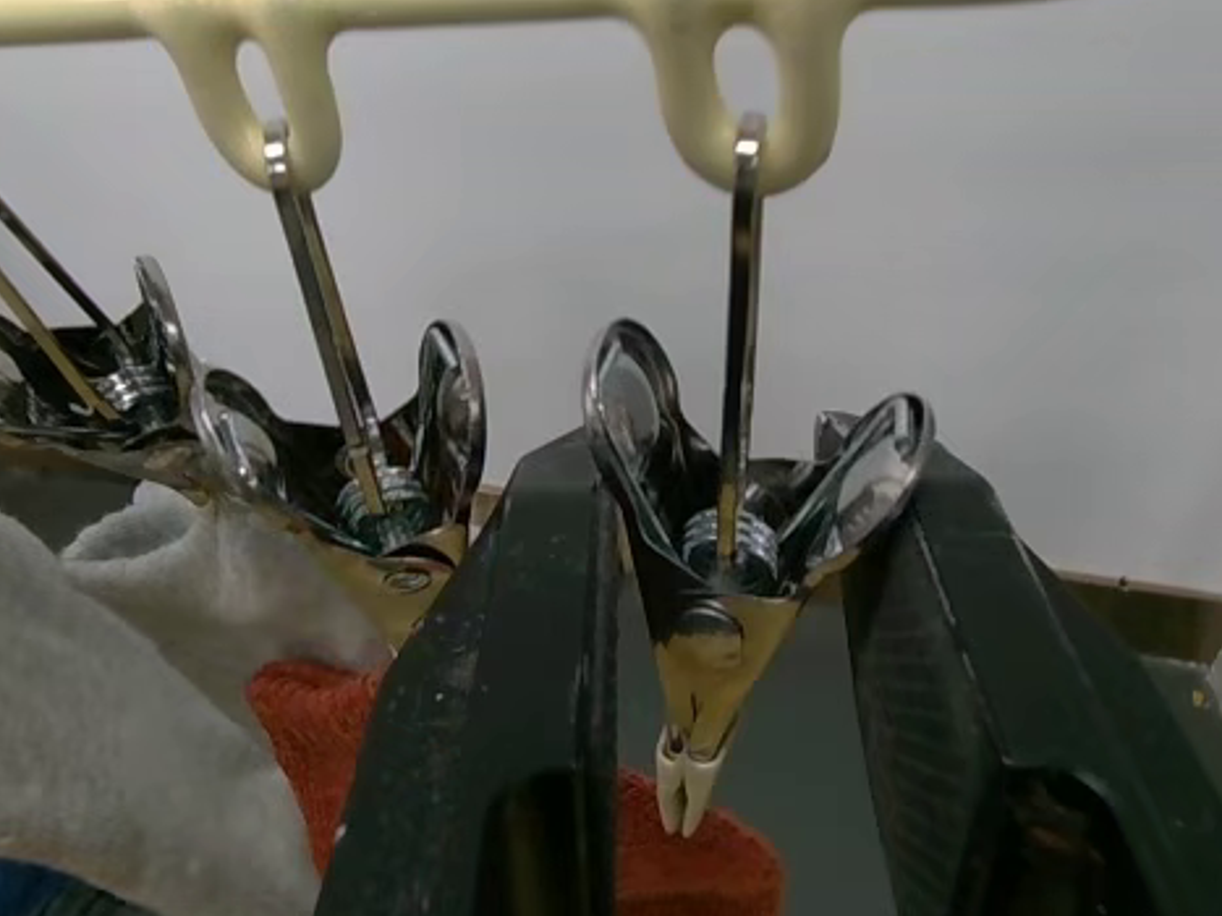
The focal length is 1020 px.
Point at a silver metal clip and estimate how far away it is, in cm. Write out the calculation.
Position in the image: (736, 535)
Endpoints: (584, 390), (849, 562)
Apparent span = √((849 − 584)² + (562 − 390)²) = 316 px
Real span ≈ 2.6 cm
Depth = focal length × real span / apparent span = 1020 × 2.6 / 316 = 8.4 cm
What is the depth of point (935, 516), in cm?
7.6
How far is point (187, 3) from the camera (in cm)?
9.0
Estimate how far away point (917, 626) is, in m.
0.074
